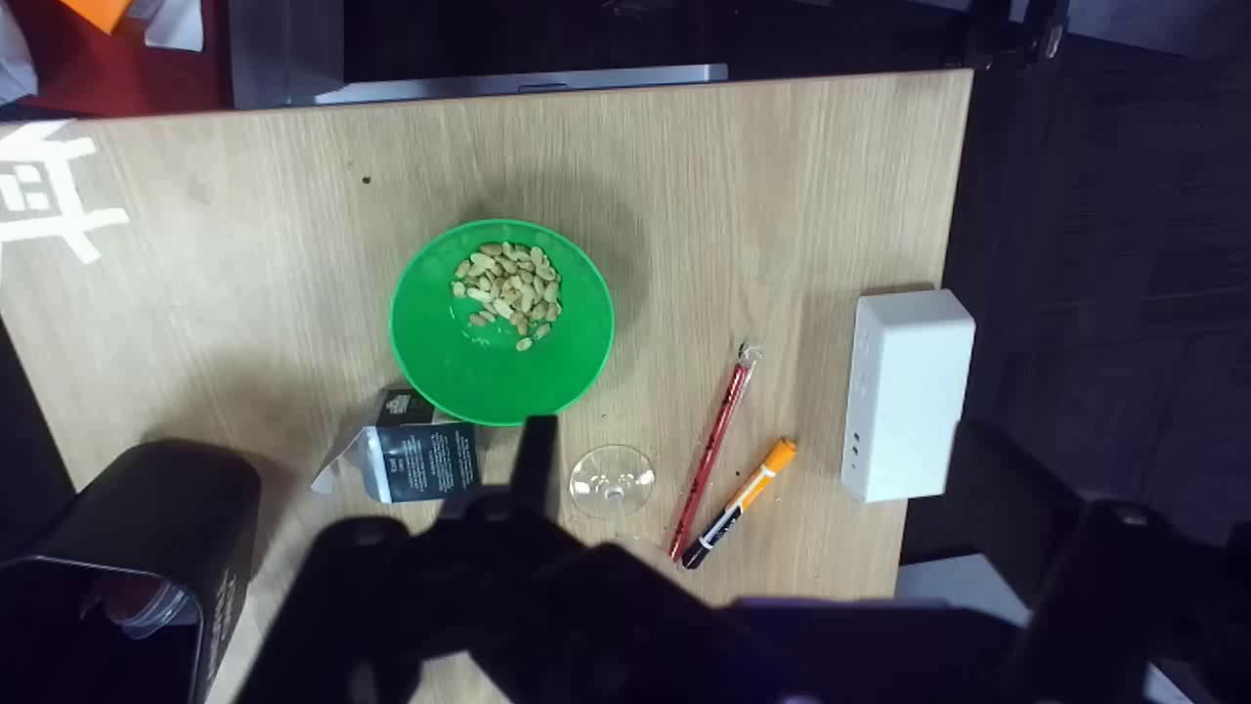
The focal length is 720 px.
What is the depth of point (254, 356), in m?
0.555
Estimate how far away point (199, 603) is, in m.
0.447
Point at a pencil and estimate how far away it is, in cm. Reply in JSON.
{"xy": [708, 458], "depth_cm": 66.2}
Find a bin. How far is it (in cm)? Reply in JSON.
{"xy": [186, 488], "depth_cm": 51.3}
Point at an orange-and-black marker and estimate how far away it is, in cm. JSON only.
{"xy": [740, 503], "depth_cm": 68.0}
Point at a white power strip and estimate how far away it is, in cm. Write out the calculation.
Position in the image: (913, 397)
Edge pixels: (898, 500), (917, 292)
Span in pixels = √((917 − 898)² + (500 − 292)²) = 209 px
True span ≈ 18.4 cm
Distance from the camera = focal length × true span ÷ span in pixels = 720 × 18.4 ÷ 209 = 63.4 cm
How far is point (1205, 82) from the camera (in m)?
1.447
